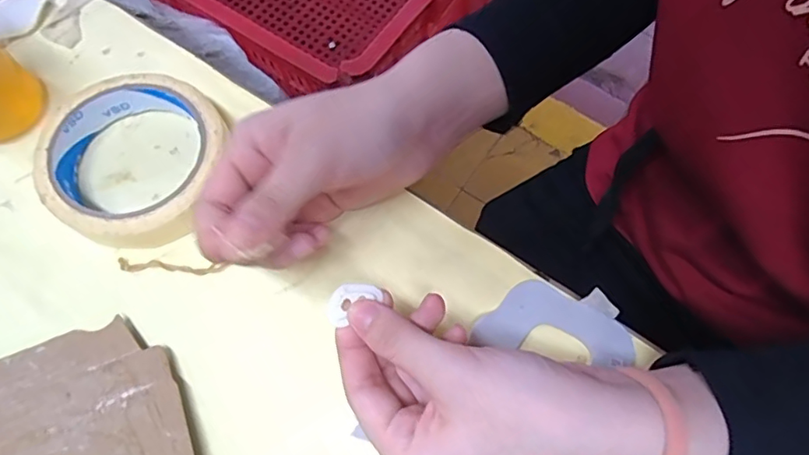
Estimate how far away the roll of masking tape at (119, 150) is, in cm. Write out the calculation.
Edge pixels: (33, 159), (216, 157)
True size ≈ 10.0 cm
Size in the image = √((216 - 33)² + (159 - 157)²) = 183 px
Focal length ≈ 540 px
Distance = focal length · true size / size in the image = 540 · 10.0 / 183 = 29.5 cm
